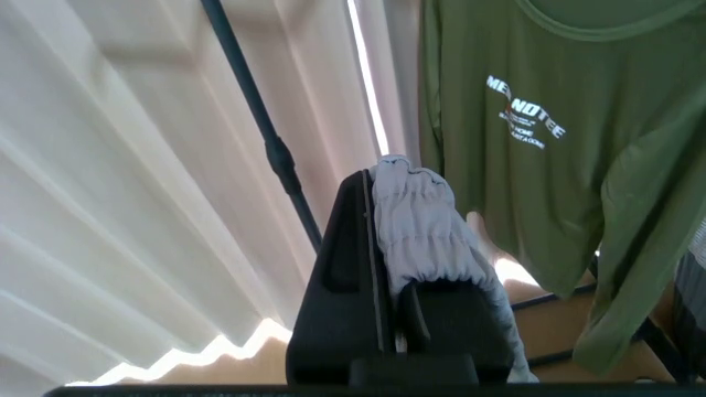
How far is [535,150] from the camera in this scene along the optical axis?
1.836 ft

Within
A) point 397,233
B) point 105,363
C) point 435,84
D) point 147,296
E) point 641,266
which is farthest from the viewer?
point 105,363

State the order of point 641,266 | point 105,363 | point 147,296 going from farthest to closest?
point 105,363 > point 147,296 > point 641,266

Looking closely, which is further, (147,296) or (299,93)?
(147,296)

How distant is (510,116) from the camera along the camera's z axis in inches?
22.07

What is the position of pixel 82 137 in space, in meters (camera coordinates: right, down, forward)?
(-0.495, -0.112, 0.673)

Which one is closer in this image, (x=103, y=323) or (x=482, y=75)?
(x=482, y=75)

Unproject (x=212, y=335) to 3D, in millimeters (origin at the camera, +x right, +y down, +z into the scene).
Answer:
(-452, 458, 1202)

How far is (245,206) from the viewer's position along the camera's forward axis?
0.860 m

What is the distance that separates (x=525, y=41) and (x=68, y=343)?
1423 millimetres

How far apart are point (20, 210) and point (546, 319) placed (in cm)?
134.6

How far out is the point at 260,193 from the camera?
870mm

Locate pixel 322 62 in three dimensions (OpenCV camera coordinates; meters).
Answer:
(-0.046, -0.238, 0.641)

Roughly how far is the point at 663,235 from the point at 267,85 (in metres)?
0.628

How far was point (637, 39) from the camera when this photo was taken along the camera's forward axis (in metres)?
0.367

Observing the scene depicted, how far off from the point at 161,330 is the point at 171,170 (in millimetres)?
654

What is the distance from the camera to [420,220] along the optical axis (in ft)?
0.330

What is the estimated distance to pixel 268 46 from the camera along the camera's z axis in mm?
621

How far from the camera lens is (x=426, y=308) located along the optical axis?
84mm

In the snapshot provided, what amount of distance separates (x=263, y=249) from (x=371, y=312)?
3.002 ft

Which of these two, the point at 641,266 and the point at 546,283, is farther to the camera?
the point at 546,283

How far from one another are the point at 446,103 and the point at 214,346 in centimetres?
110.5

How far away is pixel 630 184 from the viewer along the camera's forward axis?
1.430 feet
